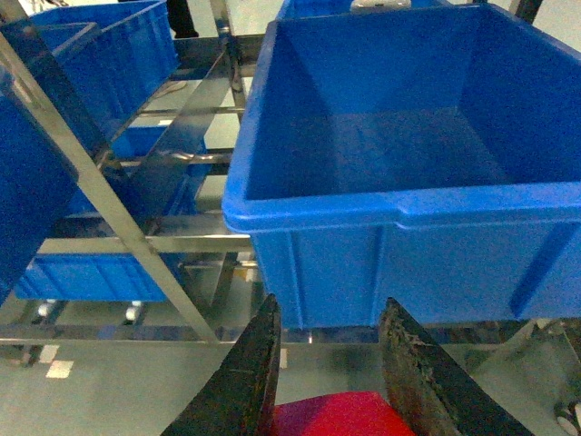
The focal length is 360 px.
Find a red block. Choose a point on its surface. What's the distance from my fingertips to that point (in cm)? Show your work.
Where the fingertips would meet: pixel (326, 309), depth ≈ 10.1 cm
Red block: pixel (339, 415), depth ≈ 8.4 cm
Ahead = object depth - fingertip depth = 8.4 - 10.1 = -1.7 cm
Right of the fingertips ≈ 0.1 cm
Down from the fingertips ≈ 2.1 cm
Distance = sqrt(ahead^2 + right^2 + down^2) = sqrt((-1.7)^2 + 0.1^2 + 2.1^2) = 2.7 cm
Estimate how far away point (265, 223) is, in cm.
23.7
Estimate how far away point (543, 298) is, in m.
0.31
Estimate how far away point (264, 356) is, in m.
0.07
